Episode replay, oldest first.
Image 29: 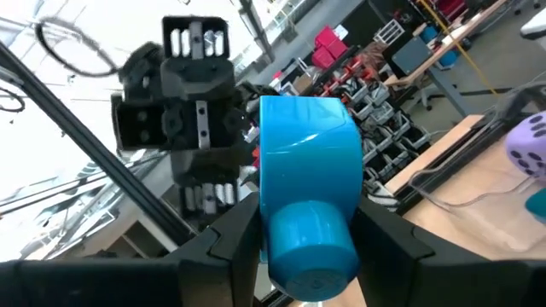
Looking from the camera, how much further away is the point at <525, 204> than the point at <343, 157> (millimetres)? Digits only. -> 249
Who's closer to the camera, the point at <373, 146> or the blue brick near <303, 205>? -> blue brick near <303, 205>
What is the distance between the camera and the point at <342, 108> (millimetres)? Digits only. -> 98
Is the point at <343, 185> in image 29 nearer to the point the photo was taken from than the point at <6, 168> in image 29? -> Yes.
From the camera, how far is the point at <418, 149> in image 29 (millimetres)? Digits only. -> 2185
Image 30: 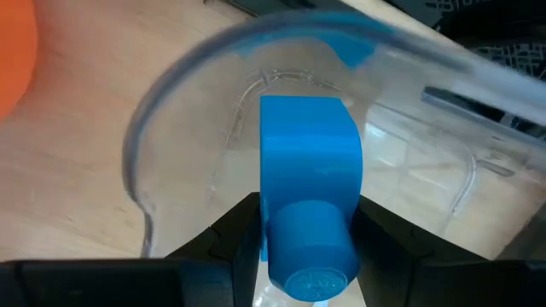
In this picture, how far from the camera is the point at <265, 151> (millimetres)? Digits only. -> 81
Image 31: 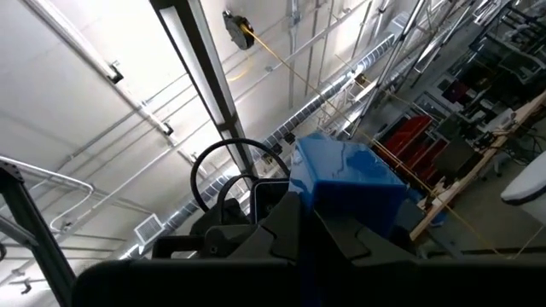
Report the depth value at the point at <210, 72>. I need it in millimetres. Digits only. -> 1643
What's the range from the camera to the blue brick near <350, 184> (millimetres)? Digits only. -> 86
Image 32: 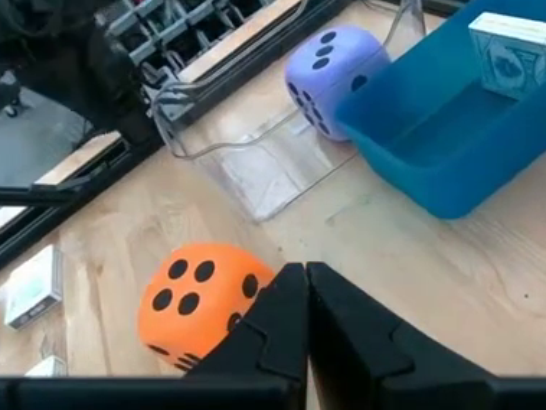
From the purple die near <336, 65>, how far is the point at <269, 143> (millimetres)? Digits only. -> 140
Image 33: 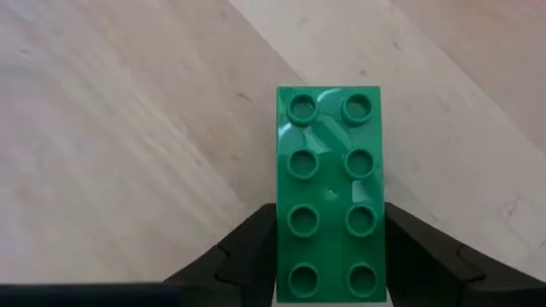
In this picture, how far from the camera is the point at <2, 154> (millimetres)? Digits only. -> 135
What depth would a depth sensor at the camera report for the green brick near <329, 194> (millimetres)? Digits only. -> 91
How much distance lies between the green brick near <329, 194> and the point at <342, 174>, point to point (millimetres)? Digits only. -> 7
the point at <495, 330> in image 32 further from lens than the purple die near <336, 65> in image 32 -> No.
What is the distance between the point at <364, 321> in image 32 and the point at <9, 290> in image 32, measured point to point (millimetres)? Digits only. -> 589
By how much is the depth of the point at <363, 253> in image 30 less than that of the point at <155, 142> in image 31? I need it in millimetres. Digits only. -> 2979
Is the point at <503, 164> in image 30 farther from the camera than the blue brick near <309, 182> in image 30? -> Yes.
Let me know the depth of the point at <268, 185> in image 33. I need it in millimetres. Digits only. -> 120
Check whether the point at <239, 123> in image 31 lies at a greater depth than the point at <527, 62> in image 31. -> No.
